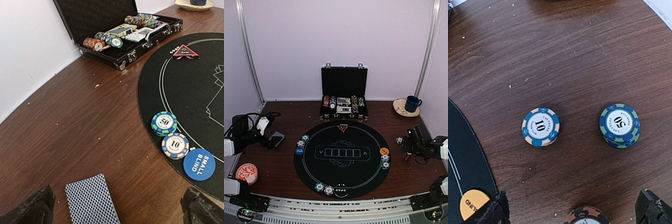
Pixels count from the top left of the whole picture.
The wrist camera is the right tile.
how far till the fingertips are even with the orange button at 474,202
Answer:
0.044 m.
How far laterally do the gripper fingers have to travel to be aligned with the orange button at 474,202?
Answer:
Left: 0.111 m.
